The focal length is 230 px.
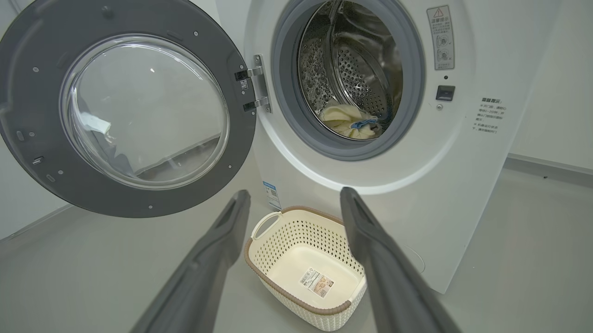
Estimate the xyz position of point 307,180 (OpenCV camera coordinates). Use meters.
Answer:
(0.034, 0.042, 0.613)

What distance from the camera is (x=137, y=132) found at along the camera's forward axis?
422 millimetres

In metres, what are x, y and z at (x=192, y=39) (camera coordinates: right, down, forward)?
(-0.188, -0.232, 0.421)

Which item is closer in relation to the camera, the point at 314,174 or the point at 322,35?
the point at 314,174

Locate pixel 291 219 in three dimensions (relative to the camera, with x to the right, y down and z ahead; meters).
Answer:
(-0.009, 0.156, 0.649)

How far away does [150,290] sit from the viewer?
633mm

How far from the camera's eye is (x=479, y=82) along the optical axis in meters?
0.28

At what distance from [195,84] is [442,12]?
0.42 meters

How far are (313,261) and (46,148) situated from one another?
613 mm

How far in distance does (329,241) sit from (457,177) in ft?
1.21

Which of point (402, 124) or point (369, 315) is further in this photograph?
point (369, 315)

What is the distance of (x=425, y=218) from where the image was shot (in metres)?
0.43

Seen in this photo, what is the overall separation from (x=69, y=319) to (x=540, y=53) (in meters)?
1.08

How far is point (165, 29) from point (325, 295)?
0.65m

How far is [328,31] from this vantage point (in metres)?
0.68

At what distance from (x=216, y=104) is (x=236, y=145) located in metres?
0.11

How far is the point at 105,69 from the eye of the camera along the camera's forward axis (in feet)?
1.19

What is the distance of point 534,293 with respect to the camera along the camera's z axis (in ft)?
1.58

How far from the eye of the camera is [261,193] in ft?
3.10

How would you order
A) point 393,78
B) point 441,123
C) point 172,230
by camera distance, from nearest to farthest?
point 441,123 < point 393,78 < point 172,230

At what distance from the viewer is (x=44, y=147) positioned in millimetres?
356

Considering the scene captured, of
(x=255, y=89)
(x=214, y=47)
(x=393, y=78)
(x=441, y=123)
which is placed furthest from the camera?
(x=393, y=78)

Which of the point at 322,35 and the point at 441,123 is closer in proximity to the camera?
the point at 441,123
